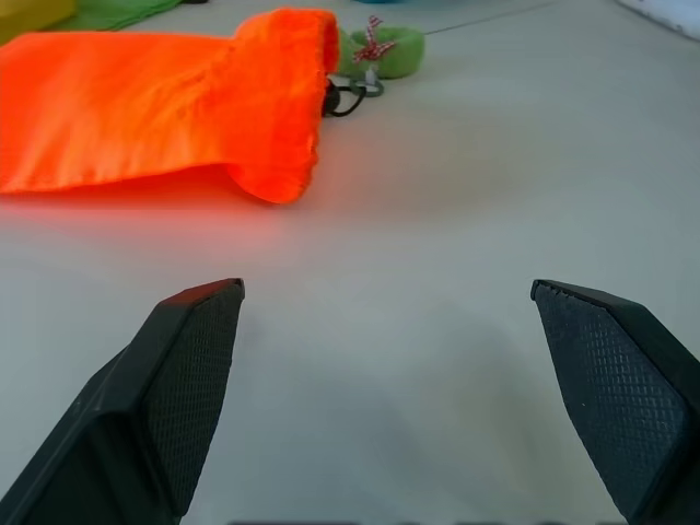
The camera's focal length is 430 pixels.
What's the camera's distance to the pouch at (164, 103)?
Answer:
Close to 18.1cm.
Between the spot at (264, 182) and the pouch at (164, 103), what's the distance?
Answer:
approx 5.7cm
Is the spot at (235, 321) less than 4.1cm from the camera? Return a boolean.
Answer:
false
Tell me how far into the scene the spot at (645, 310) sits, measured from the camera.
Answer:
7.5cm or so.
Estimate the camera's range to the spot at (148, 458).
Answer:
About 6.1cm from the camera.
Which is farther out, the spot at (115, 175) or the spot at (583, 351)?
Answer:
The farther one is the spot at (115, 175).
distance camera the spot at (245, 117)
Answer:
Close to 17.4cm.
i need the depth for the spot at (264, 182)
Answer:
I'd estimate 17.4cm.
